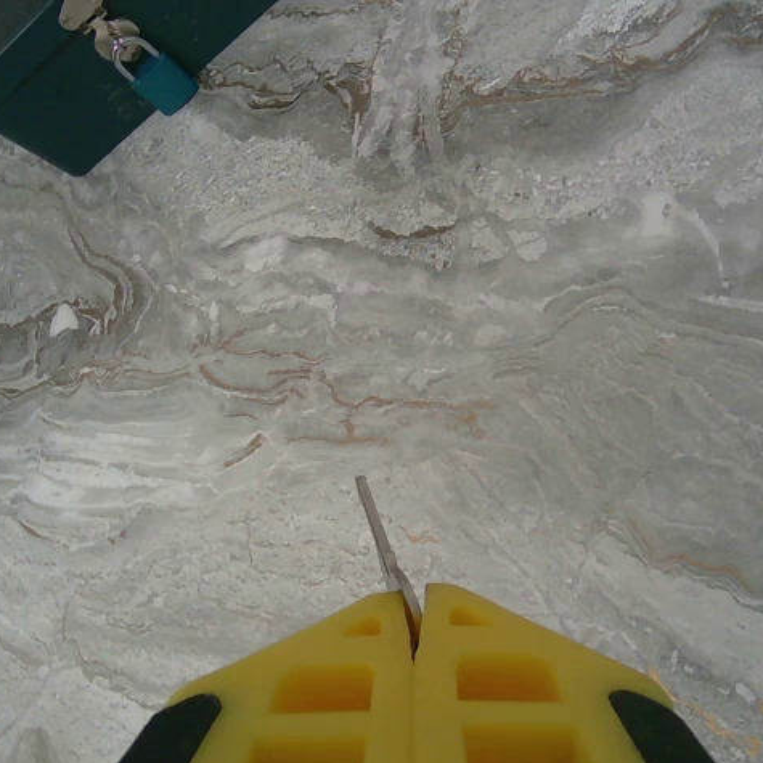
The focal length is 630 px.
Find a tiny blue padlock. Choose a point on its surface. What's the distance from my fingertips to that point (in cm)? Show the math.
Where the fingertips would meet: pixel (412, 623), depth: about 9.3 cm
Tiny blue padlock: pixel (158, 81), depth: about 32.1 cm
Ahead = object depth - fingertip depth = 32.1 - 9.3 = 22.8 cm
Right of the fingertips: about -12.8 cm
Down from the fingertips: about -19.3 cm
Total distance = sqrt(ahead^2 + right^2 + down^2) = sqrt(22.8^2 + (-12.8)^2 + (-19.3)^2) = 32.5 cm
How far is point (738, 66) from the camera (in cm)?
22.4
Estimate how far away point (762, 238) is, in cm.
21.0
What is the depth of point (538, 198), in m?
0.245
